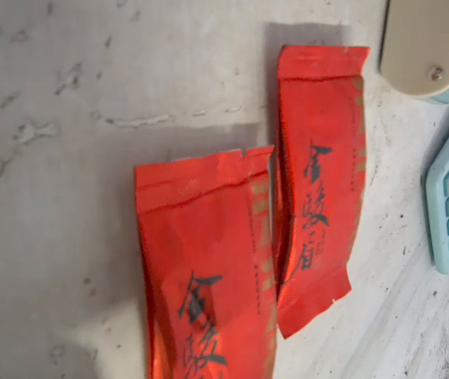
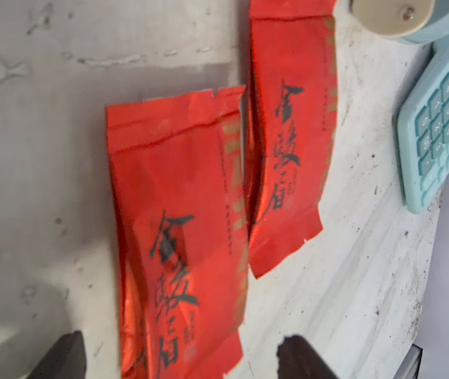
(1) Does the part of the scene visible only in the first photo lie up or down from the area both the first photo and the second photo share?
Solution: Up.
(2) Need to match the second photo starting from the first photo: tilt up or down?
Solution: Down.
